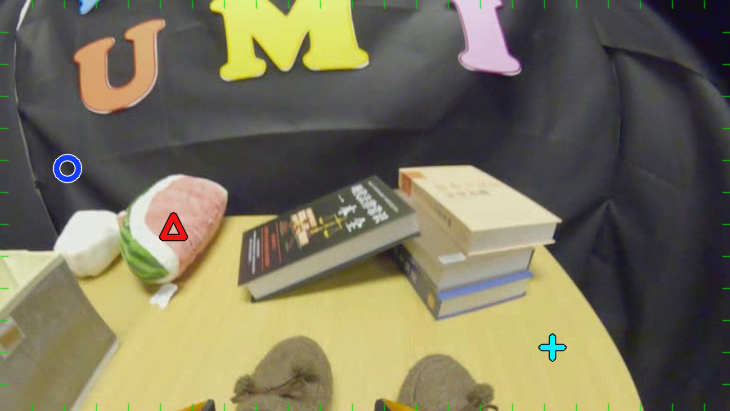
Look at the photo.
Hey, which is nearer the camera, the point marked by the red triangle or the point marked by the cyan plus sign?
The point marked by the cyan plus sign.
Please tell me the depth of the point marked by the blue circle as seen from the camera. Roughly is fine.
Approximately 27 inches.
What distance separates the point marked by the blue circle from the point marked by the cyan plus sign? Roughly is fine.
Approximately 51 inches.
